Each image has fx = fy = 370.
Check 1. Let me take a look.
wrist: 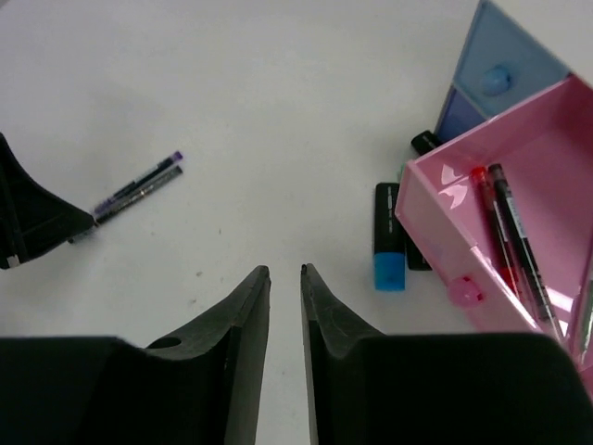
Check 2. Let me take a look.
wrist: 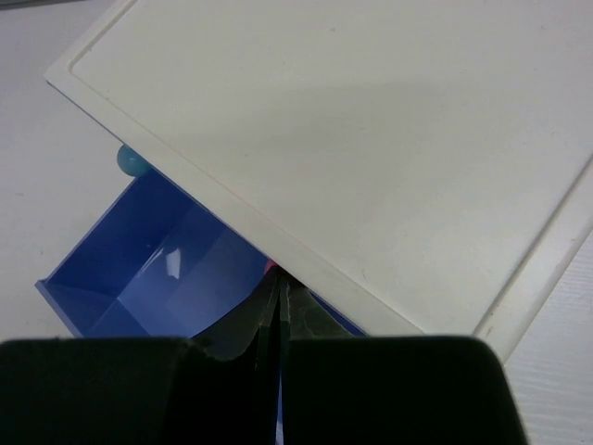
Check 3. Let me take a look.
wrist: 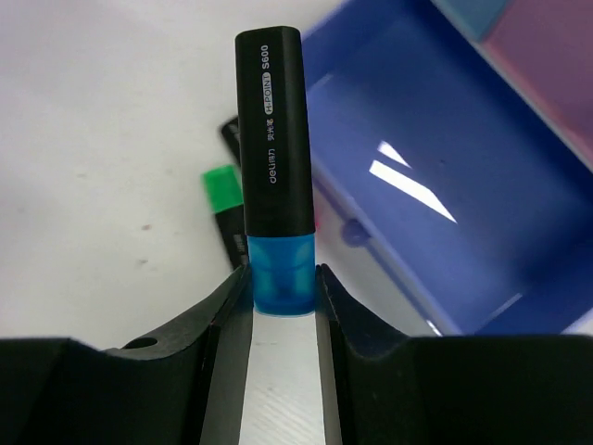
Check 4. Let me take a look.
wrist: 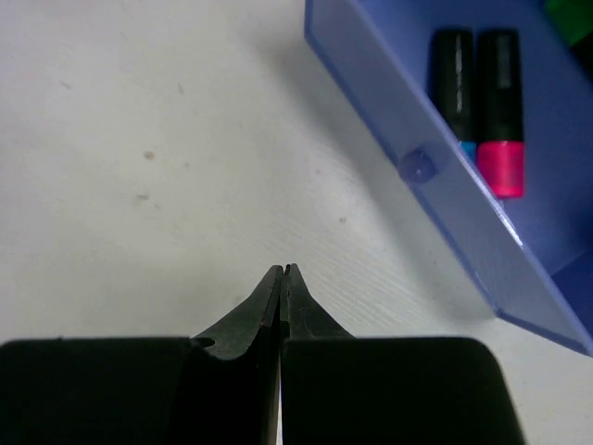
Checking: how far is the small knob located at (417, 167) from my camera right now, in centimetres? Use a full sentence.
The distance between the lens and the small knob located at (417, 167) is 19.3 cm.

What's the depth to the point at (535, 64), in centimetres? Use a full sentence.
Measured from the camera, the point at (535, 64) is 23.9 cm away.

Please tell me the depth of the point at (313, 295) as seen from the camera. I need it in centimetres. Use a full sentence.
The point at (313, 295) appears at a camera distance of 23.2 cm.

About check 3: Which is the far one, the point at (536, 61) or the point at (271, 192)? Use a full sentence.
Given the point at (536, 61) and the point at (271, 192), the farther one from the lens is the point at (536, 61).

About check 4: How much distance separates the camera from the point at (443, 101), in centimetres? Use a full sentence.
Measured from the camera, the point at (443, 101) is 22.0 cm away.

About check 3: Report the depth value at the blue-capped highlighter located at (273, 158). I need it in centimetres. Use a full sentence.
The range from the camera to the blue-capped highlighter located at (273, 158) is 12.9 cm.

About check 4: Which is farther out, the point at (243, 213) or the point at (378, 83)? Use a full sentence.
Comparing the point at (243, 213) with the point at (378, 83), the object at greater depth is the point at (243, 213).

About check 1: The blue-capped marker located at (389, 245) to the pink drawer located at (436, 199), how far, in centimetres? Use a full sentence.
The direct distance between the blue-capped marker located at (389, 245) and the pink drawer located at (436, 199) works out to 14.0 cm.

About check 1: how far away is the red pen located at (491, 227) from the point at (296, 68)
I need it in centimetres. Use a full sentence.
distance from the point at (296, 68) to the red pen located at (491, 227) is roughly 29.6 cm

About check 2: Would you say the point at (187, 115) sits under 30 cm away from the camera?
Yes.

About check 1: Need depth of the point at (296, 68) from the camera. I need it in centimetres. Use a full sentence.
Relative to the camera, the point at (296, 68) sits at a depth of 43.5 cm.

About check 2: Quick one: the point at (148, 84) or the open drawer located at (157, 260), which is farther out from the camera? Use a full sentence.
Of the open drawer located at (157, 260) and the point at (148, 84), the one sitting further away is the open drawer located at (157, 260).

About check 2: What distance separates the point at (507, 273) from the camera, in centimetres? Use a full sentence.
The point at (507, 273) has a depth from the camera of 10.9 cm.

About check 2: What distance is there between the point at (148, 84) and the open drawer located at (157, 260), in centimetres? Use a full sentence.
The estimated distance from the open drawer located at (157, 260) to the point at (148, 84) is 19.3 cm.

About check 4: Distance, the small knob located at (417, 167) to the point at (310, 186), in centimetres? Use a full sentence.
The distance of the small knob located at (417, 167) from the point at (310, 186) is about 6.9 cm.

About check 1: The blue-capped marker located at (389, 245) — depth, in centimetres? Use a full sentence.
In camera coordinates, the blue-capped marker located at (389, 245) has a depth of 32.9 cm.

